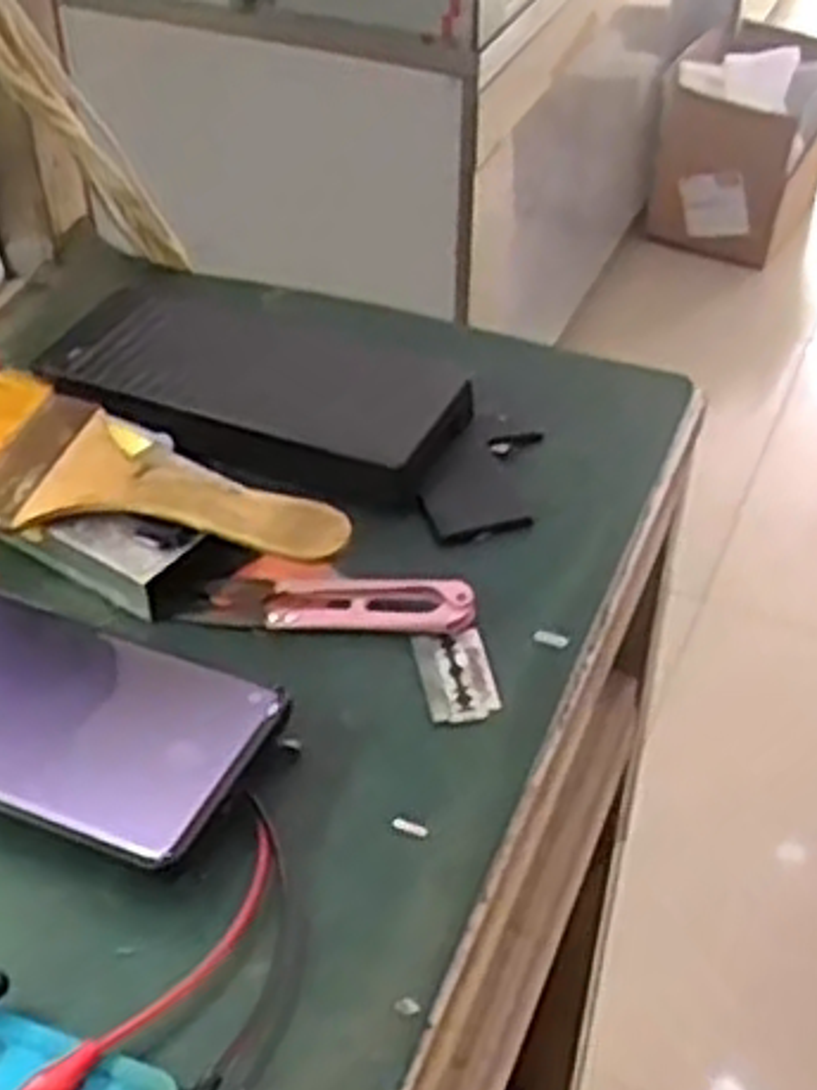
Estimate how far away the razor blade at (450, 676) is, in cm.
44.2
